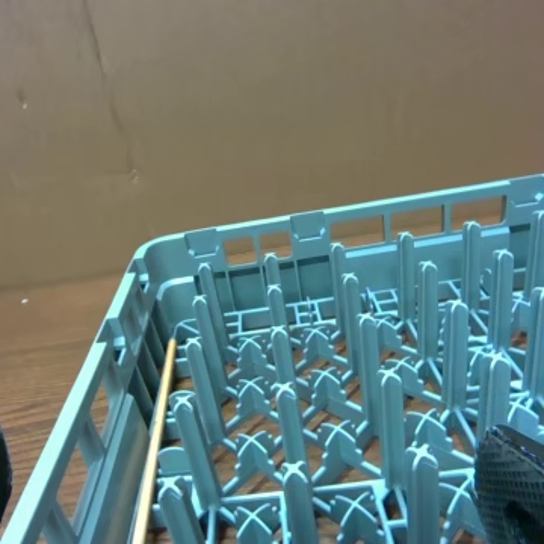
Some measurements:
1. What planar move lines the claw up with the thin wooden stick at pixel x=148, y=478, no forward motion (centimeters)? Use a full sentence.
Pointing the fingers straight at the thin wooden stick at pixel x=148, y=478 calls for a shift of 5.7cm to the left and 16.7cm down.
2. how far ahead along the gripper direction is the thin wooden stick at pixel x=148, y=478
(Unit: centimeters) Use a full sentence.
Depth-wise, along the approach, the thin wooden stick at pixel x=148, y=478 lies in front of the fingers by 14.5cm.
